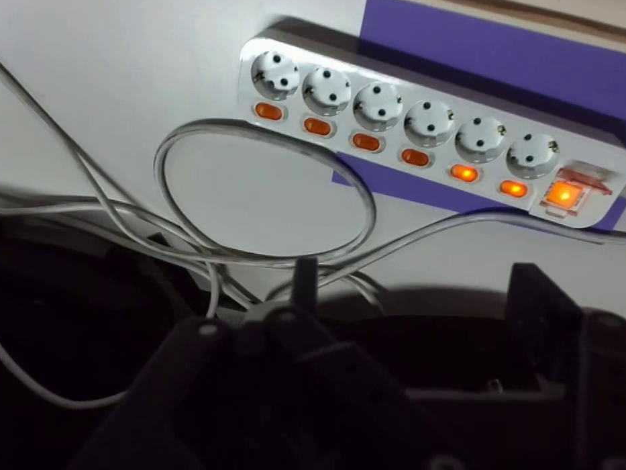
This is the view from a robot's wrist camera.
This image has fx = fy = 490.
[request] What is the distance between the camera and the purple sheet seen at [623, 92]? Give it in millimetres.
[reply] approx. 385 mm
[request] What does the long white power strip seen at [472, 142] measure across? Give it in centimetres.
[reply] approx. 7.7 cm
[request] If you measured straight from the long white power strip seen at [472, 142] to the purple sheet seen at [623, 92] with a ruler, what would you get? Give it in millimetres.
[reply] approx. 120 mm
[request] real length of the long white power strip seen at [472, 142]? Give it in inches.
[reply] approx. 12.3 in
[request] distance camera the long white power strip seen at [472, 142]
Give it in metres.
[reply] approx. 0.402 m
